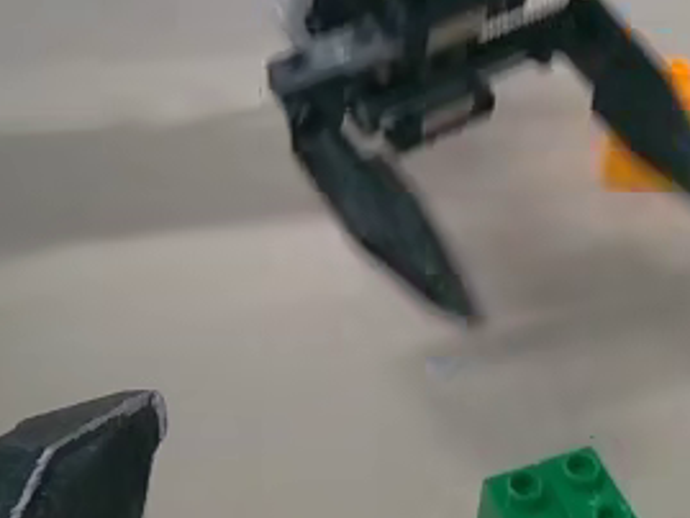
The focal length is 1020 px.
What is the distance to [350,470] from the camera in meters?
0.287

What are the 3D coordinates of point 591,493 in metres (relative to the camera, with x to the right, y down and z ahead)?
(0.060, 0.057, 0.239)

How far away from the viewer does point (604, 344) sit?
1.051ft

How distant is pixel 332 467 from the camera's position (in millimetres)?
288

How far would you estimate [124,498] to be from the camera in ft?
0.299

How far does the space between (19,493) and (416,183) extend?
0.315 m

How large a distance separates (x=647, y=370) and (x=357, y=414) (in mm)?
92

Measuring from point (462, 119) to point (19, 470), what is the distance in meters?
0.246

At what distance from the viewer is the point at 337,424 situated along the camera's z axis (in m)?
0.299

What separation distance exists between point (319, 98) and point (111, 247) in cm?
10.6

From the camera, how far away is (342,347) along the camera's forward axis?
32.2 cm

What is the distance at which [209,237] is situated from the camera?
1.189 feet

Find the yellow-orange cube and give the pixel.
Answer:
[629, 165]

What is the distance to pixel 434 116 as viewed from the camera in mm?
301

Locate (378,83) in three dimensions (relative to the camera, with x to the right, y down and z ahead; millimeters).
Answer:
(10, -50, 296)
